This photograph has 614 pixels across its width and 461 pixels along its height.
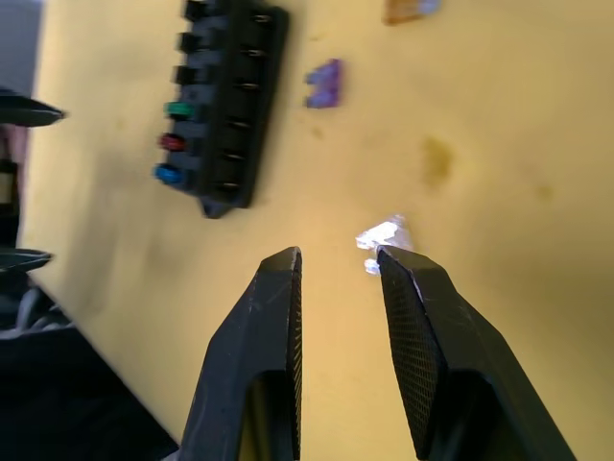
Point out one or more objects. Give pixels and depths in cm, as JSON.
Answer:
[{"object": "grey fuse", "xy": [383, 233], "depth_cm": 13.4}]

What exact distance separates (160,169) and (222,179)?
30mm

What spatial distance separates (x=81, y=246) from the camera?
0.34 meters

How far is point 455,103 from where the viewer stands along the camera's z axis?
120 millimetres

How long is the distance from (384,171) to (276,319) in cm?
8.7

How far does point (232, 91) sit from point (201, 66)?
0.02m

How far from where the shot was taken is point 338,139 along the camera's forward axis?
0.498 feet

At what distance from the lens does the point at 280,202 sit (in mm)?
171

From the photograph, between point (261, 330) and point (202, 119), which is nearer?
point (261, 330)

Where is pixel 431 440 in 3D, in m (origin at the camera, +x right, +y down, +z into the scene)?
(0.022, 0.037, 0.066)

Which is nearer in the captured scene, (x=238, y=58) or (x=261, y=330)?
(x=261, y=330)

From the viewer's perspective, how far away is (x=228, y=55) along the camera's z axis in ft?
0.53

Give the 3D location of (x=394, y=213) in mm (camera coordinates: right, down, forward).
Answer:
(31, -6, 134)

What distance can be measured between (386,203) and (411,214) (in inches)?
0.42

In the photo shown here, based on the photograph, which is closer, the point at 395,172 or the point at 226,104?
the point at 395,172

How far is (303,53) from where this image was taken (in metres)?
0.17

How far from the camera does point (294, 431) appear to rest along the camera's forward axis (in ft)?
0.21

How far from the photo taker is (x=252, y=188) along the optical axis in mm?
180
